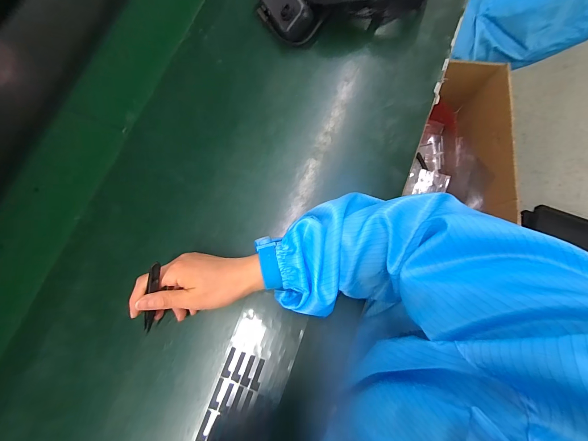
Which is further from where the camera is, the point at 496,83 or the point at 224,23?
the point at 496,83

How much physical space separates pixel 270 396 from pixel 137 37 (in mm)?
555

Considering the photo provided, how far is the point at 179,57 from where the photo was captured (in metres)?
0.441

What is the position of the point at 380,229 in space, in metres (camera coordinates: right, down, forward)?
(0.089, 0.009, 0.300)

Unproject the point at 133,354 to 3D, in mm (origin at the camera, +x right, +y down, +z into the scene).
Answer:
(-200, 168, 362)

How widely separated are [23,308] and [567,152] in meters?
1.592

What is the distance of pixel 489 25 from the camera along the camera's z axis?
664 mm

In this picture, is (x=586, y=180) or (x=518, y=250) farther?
(x=586, y=180)

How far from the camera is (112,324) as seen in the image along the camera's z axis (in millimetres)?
371

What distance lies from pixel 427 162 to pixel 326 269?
666mm

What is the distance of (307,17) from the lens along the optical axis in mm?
414

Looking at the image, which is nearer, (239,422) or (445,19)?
(239,422)

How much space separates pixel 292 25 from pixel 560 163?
1.197 metres

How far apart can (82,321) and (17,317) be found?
0.085 m

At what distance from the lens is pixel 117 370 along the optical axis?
0.360m

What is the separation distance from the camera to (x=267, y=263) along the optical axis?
0.326 metres

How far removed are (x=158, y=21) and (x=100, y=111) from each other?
6.80 inches

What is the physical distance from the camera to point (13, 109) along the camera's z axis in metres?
0.525

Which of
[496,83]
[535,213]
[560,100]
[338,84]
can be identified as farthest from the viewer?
[560,100]

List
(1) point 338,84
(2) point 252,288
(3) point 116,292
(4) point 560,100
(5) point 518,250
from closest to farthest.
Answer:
(5) point 518,250, (2) point 252,288, (3) point 116,292, (1) point 338,84, (4) point 560,100

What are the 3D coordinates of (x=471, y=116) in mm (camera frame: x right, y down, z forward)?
(471, -277, 767)

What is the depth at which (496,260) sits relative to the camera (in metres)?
0.236

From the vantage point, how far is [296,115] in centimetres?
42.4
